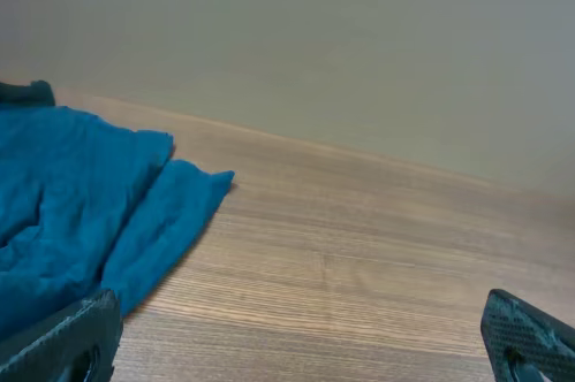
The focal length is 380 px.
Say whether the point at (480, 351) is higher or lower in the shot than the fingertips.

Lower.

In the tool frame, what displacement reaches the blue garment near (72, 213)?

Left: 194 mm, down: 92 mm, forward: 193 mm.

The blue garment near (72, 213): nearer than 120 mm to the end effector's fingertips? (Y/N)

N.

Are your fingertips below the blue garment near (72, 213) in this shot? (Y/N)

Y.

